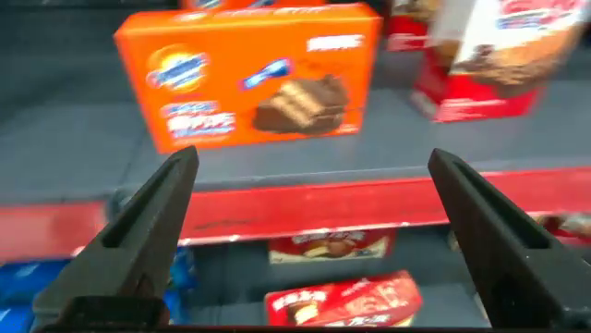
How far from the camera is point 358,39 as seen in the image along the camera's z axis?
23.2 cm

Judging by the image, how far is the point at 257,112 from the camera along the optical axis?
0.856 ft

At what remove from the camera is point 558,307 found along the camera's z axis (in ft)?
0.201

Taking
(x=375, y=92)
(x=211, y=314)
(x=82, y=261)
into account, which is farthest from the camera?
(x=211, y=314)

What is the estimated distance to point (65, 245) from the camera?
24.3 centimetres

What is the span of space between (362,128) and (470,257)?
0.700 ft

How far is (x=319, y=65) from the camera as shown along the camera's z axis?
24.2cm

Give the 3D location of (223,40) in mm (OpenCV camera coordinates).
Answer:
(-53, -93, 223)

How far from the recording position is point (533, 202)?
25.9 centimetres

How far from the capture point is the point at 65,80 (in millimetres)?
374

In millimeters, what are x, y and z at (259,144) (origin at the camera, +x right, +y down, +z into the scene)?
(-32, -19, 278)

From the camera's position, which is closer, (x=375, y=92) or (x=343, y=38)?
(x=343, y=38)

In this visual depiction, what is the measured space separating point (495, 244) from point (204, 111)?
0.746 feet

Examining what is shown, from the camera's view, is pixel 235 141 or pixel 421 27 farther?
pixel 421 27

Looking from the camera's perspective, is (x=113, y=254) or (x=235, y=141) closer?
(x=113, y=254)

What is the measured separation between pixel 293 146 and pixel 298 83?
0.056m

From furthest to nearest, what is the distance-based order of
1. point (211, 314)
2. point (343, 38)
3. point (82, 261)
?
point (211, 314) → point (343, 38) → point (82, 261)

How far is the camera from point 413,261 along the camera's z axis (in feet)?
2.107

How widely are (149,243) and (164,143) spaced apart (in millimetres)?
208

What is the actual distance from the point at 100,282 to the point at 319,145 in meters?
0.224

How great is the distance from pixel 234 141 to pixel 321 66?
0.102 m

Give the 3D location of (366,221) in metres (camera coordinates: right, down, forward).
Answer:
(0.060, 0.047, 0.253)

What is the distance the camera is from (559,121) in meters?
0.297
